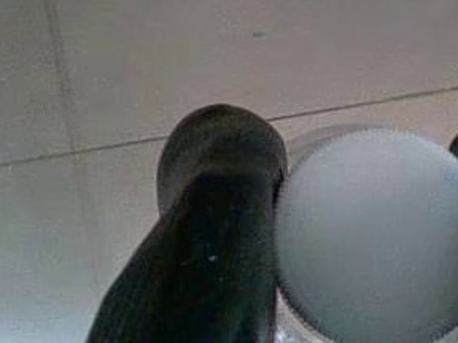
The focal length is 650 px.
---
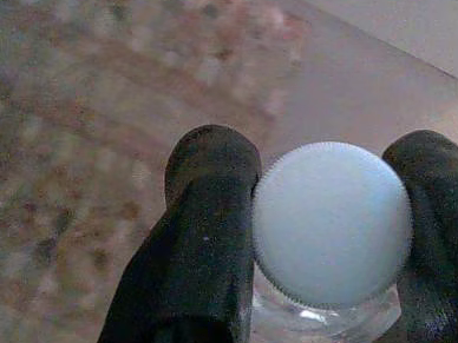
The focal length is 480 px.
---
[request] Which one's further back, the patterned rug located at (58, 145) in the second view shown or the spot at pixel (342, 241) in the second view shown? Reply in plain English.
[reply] Depth comparison of the patterned rug located at (58, 145) in the second view shown and the spot at pixel (342, 241) in the second view shown: the farther is the patterned rug located at (58, 145) in the second view shown.
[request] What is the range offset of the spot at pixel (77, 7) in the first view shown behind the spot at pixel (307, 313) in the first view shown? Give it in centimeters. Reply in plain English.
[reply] The depth gap between the spot at pixel (307, 313) in the first view shown and the farther spot at pixel (77, 7) in the first view shown is 57.6 cm.
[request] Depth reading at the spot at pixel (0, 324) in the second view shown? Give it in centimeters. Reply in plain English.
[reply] The scene depth at the spot at pixel (0, 324) in the second view shown is 69.9 cm.
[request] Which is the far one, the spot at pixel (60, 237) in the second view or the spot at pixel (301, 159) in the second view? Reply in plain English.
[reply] Ranking the spot at pixel (60, 237) in the second view and the spot at pixel (301, 159) in the second view by depth, the farther comes out as the spot at pixel (60, 237) in the second view.
